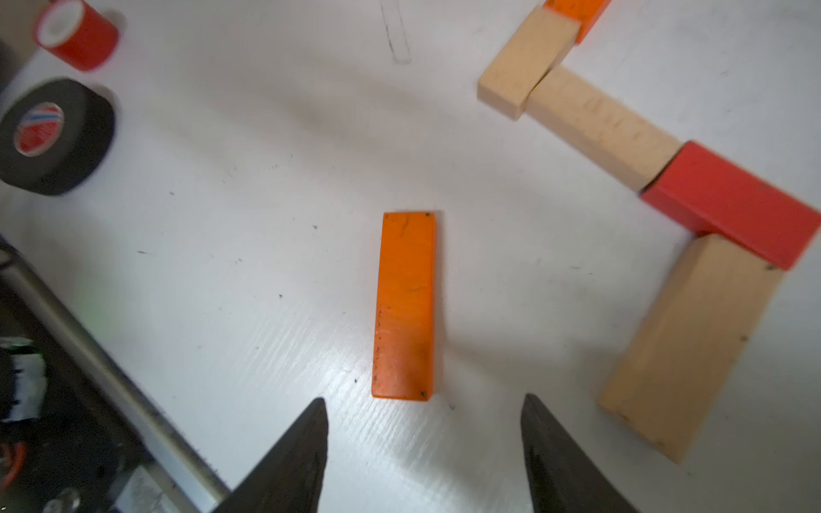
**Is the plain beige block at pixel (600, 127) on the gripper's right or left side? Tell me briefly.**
Hmm, right.

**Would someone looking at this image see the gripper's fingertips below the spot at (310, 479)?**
No.

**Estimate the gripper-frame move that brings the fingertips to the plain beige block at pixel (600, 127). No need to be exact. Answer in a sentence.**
You'd move 0.10 meters to the right, 0.08 meters up and 0.10 meters forward.

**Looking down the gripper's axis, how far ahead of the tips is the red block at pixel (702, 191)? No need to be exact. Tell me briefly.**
Looks like 0.07 meters.

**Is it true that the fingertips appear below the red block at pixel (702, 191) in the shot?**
Yes.

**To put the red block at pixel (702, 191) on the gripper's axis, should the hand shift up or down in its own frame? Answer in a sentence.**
In the gripper's frame, the vertical direction toward the red block at pixel (702, 191) is up.

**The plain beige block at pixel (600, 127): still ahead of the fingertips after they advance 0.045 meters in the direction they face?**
yes

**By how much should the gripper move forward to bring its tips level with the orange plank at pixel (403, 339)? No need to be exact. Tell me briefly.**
Around 0.05 meters to go.

